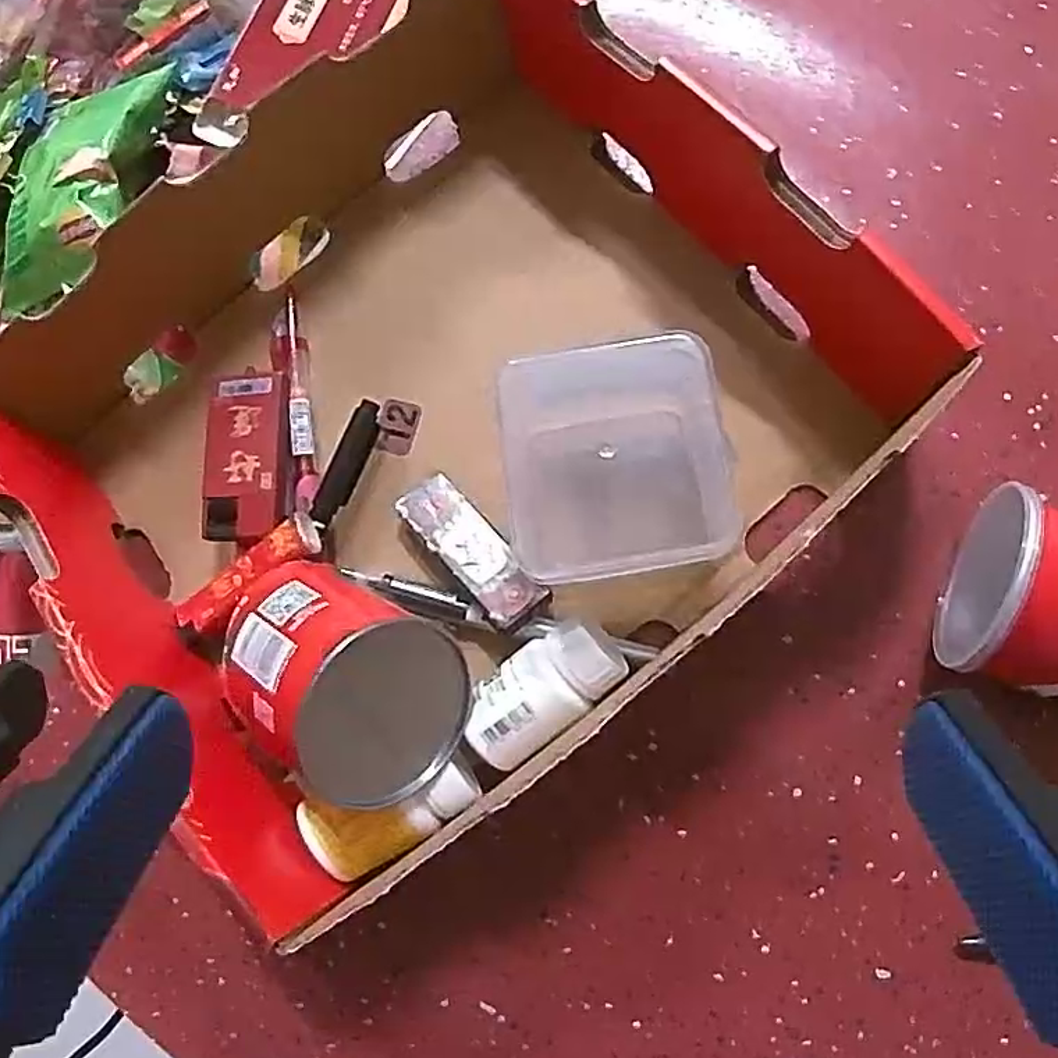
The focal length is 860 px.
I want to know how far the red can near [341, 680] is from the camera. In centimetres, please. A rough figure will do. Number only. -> 24
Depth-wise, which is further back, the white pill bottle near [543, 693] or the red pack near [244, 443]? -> red pack
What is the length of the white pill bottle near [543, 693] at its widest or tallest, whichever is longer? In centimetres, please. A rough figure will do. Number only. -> 6
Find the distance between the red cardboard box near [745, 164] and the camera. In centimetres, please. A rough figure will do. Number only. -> 27
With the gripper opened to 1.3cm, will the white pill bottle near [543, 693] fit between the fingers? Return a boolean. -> False
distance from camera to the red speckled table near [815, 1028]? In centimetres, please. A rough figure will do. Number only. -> 26
